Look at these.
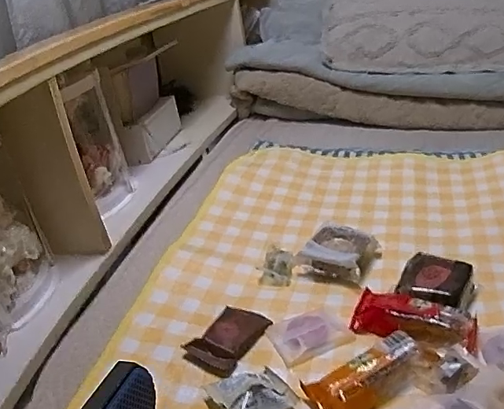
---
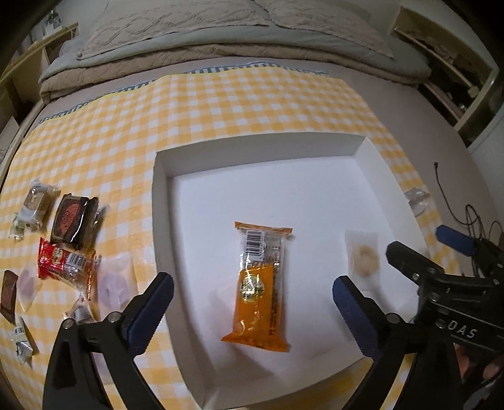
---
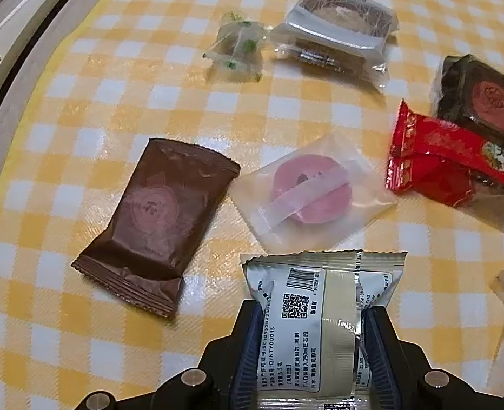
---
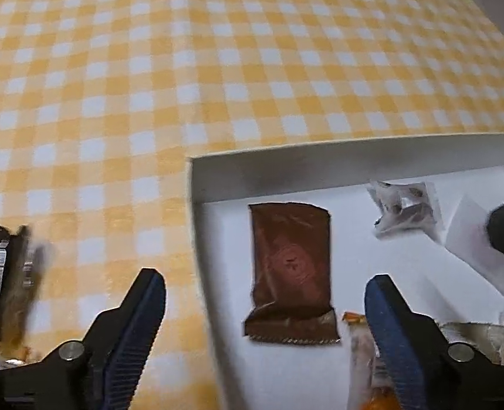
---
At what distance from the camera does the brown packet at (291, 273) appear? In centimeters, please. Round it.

Roughly 20 centimeters.

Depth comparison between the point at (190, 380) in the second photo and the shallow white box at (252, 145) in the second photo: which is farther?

The shallow white box at (252, 145) in the second photo.

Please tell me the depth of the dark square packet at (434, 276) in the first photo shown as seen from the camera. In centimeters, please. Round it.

Roughly 50 centimeters.

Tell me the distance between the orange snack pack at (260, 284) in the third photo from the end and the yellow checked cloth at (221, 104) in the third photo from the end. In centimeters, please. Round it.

Roughly 31 centimeters.

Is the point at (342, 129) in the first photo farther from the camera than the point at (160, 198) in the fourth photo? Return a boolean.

True

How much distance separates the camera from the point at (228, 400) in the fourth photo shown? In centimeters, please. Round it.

Roughly 17 centimeters.

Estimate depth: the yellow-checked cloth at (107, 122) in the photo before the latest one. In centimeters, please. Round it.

Roughly 20 centimeters.

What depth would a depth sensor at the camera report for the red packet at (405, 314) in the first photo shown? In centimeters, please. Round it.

Roughly 46 centimeters.

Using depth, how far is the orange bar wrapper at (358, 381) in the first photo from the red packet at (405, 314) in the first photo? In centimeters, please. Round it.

Roughly 10 centimeters.

